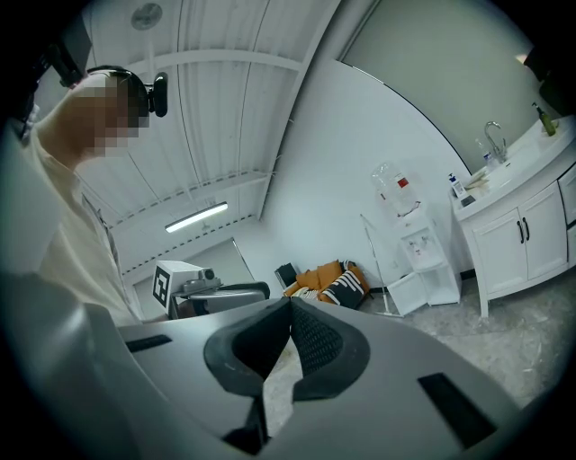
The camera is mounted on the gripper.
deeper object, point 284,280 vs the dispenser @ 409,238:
point 284,280
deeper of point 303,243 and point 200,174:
point 303,243
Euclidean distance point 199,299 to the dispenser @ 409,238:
1.3m
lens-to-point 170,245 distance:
3.0m
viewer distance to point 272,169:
2.5m
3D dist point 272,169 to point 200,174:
1.3m
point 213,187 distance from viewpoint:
2.1m
